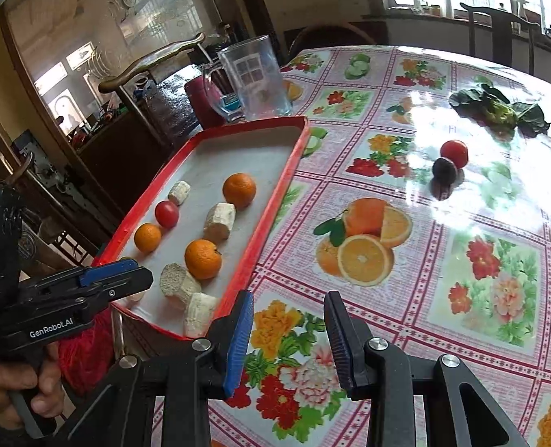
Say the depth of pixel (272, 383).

14.6 centimeters.

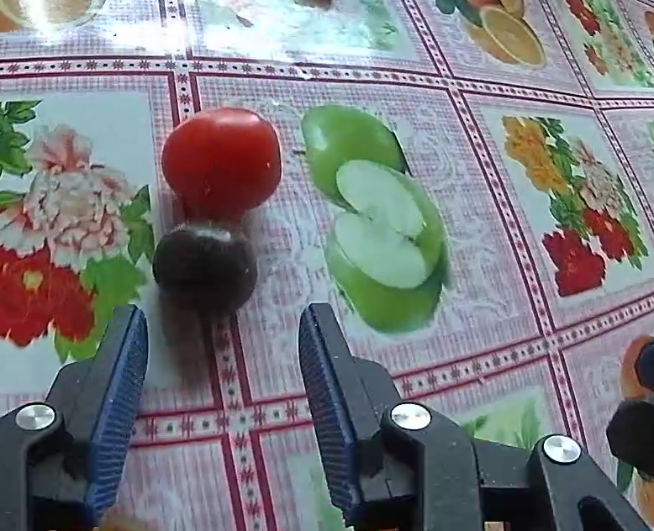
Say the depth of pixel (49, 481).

6.6 centimeters.

